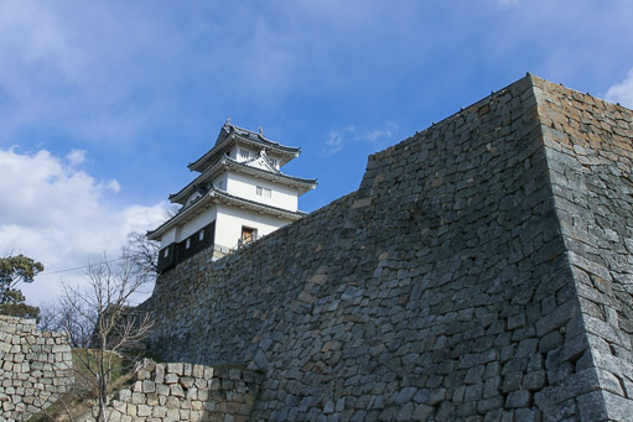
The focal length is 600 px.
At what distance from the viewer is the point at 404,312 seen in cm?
1126

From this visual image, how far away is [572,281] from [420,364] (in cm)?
273

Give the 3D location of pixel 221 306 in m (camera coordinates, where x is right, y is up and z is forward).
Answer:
(-3.17, -3.10, 19.75)

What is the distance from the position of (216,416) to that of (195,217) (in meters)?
18.2

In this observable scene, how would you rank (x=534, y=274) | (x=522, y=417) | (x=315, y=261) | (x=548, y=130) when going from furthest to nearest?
1. (x=315, y=261)
2. (x=548, y=130)
3. (x=534, y=274)
4. (x=522, y=417)

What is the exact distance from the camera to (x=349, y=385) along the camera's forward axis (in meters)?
11.0

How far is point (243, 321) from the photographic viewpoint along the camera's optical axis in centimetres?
1768

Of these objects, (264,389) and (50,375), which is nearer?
(264,389)

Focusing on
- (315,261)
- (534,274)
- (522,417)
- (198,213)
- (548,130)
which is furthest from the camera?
(198,213)

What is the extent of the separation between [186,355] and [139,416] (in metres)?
8.58

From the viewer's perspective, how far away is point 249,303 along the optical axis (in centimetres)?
1790

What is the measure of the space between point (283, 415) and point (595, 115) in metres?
8.72

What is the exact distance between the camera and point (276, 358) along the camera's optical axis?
13619 mm

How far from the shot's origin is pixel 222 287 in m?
20.4

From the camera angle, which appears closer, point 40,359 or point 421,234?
point 421,234

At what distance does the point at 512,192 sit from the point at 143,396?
8045 millimetres

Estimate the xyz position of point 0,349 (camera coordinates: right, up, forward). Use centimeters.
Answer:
(-915, -400, 1711)

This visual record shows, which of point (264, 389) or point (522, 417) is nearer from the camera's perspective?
point (522, 417)

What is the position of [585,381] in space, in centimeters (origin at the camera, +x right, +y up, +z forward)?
(321, -204, 764)

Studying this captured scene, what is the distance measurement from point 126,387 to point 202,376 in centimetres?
160

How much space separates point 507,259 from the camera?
10192mm

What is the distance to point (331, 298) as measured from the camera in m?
13.5

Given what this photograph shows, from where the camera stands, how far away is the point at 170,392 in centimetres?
1225
